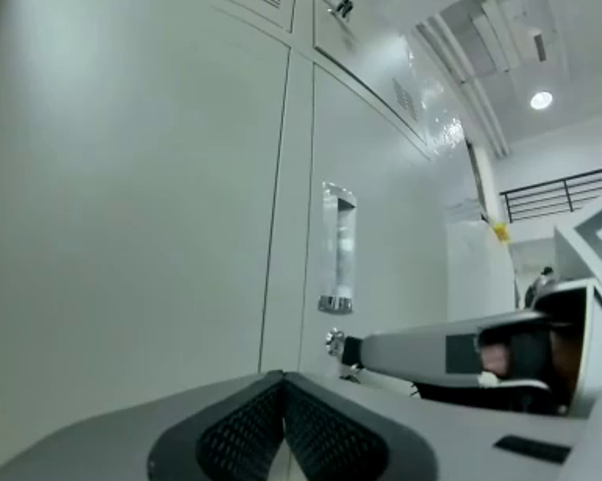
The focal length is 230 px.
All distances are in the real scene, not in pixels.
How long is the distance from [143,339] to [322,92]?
26.0 centimetres

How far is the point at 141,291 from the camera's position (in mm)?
101

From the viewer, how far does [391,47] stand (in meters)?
0.420

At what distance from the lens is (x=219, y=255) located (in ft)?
0.432

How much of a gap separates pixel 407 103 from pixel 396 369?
431mm

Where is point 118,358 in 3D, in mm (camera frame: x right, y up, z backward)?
(-89, -57, -87)

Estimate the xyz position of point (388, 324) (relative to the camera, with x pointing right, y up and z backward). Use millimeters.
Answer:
(91, -85, -228)

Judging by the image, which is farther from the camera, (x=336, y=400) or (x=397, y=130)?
(x=397, y=130)

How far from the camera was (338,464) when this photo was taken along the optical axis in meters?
0.063

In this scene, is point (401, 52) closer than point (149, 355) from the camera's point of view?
No

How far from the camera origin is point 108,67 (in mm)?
102

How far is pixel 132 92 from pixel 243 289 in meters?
0.141

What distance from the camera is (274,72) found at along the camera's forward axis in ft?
0.615

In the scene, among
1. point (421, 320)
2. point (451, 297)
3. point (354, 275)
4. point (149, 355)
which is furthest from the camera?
point (451, 297)

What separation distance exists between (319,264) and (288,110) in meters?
0.132

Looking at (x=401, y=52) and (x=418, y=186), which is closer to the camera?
(x=418, y=186)

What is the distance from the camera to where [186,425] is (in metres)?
0.054

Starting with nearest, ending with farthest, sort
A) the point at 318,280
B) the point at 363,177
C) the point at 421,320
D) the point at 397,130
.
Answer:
the point at 318,280 < the point at 363,177 < the point at 421,320 < the point at 397,130

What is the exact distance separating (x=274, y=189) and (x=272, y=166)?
0.73 inches

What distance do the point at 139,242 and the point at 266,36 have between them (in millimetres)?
226

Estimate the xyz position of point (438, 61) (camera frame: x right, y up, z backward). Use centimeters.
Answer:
(228.3, 293.0, -311.8)

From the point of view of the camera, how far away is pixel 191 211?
0.411ft

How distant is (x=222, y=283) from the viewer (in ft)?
0.426
